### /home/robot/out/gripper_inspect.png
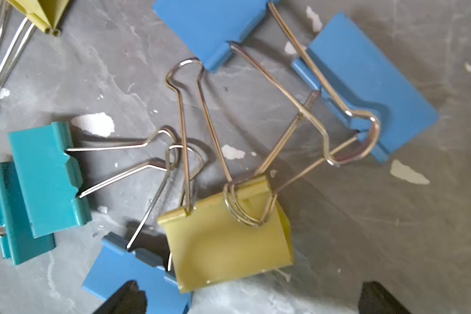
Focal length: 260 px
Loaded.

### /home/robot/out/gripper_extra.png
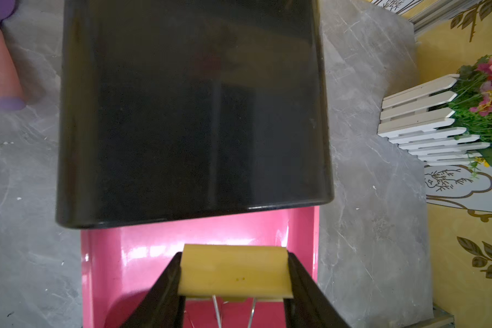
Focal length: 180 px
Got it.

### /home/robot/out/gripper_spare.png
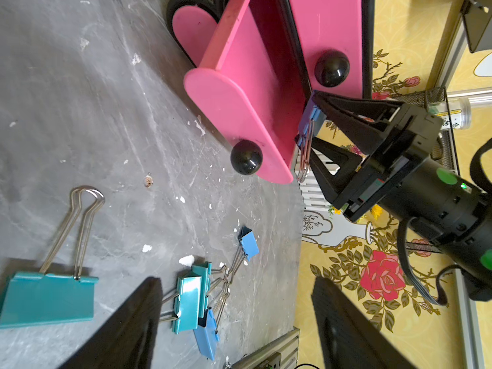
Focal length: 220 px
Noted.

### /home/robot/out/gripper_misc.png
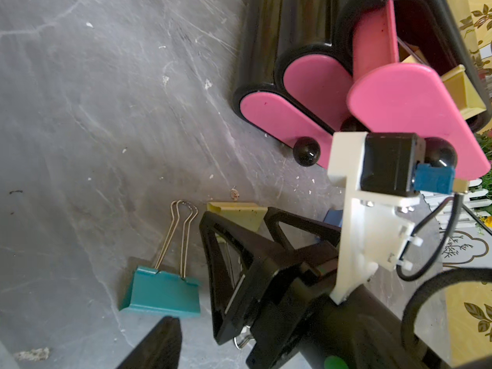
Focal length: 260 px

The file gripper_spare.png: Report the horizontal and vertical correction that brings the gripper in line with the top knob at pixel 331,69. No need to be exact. Right: 9cm, then up: 7cm.
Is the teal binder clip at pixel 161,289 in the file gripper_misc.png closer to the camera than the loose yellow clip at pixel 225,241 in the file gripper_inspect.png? No.
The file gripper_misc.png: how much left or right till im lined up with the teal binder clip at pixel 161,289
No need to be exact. Left: 7cm.
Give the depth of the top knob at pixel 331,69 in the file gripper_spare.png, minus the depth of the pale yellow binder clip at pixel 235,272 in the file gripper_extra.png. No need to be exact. 13cm.
